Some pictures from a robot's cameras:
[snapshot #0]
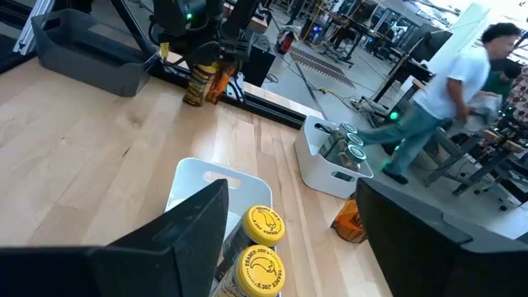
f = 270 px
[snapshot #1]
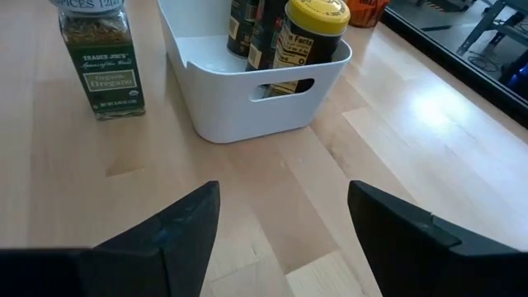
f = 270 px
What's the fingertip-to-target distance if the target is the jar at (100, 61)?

I estimate 6.8 in.

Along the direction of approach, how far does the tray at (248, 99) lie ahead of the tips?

4.0 in more.

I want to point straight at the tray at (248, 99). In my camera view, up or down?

The gripper should go up.

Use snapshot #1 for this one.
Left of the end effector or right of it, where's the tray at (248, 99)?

Left.

